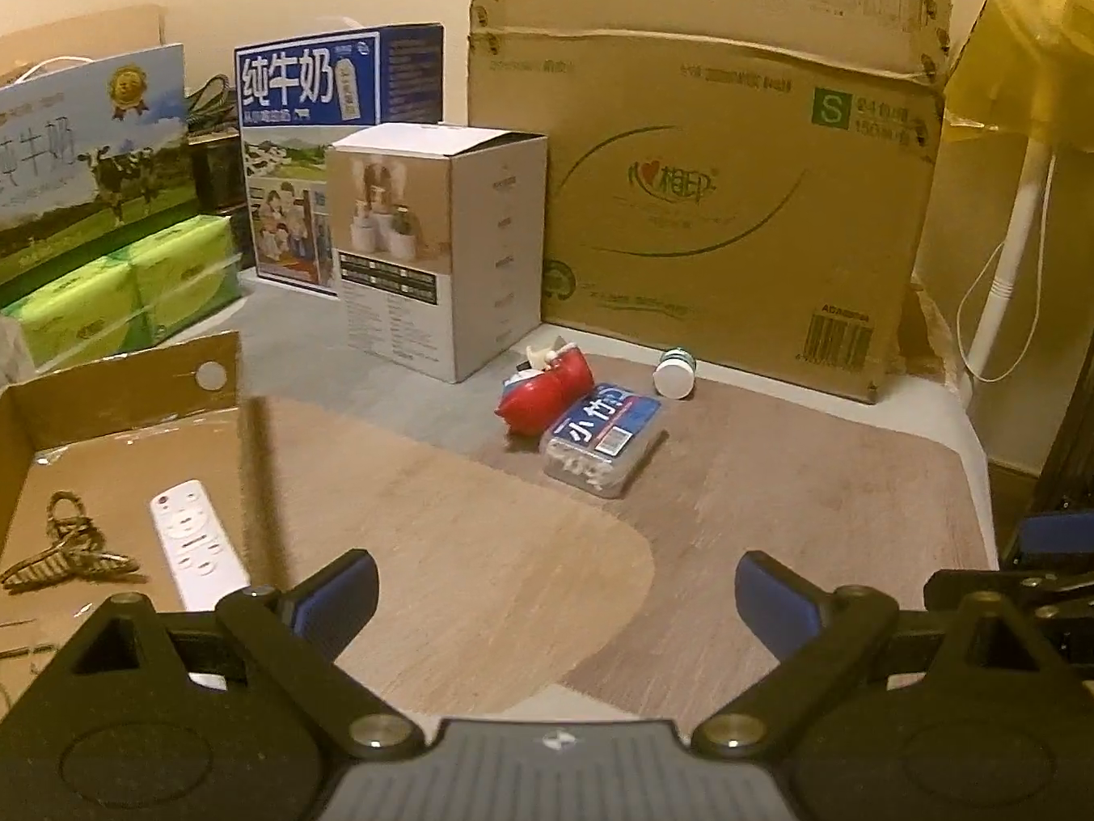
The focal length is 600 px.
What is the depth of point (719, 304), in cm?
48.6
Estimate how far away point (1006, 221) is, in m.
0.722
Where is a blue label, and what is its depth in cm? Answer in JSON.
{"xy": [604, 438], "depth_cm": 37.2}
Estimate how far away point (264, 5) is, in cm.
115.0
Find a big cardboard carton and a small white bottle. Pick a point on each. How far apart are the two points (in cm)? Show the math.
Big cardboard carton: at (720, 221), depth ~ 44.8 cm
Small white bottle: at (674, 372), depth ~ 45.7 cm
Offset in the image plane ~ 12.6 cm
Depth offset = 45.7 - 44.8 = 0.9 cm
Distance = sqrt(offset in the image plane**2 + depth offset**2) = sqrt(12.6**2 + 0.9**2) = 12.6 cm
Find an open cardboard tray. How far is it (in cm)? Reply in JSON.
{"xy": [120, 376], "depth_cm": 36.3}
